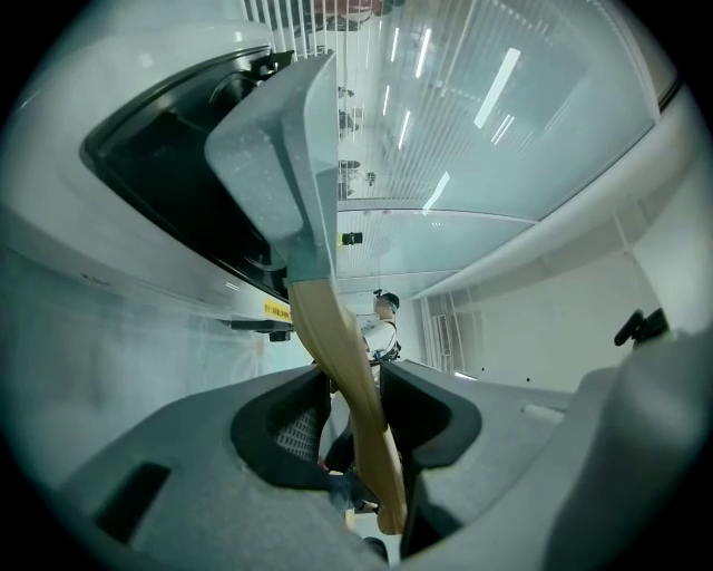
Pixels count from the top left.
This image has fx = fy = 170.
(1) checking depth order, point (389,225) or point (362,172) nearer the camera?
Solution: Point (362,172)
(2) I need to know: is the handle @ (333,334) nearer the camera than point (443,178) is?
Solution: Yes
(3) So how far away from us is point (441,360) in this picture?
Solution: 329.6 cm
(4) Need depth of point (301,308) from the camera.
Solution: 8.4 cm
(5) How far is point (310,272) from the handle @ (333,334)?
Solution: 3.4 cm
(6) How do point (456,321) and point (310,272) compare, which is closer to the camera?
Solution: Point (310,272)
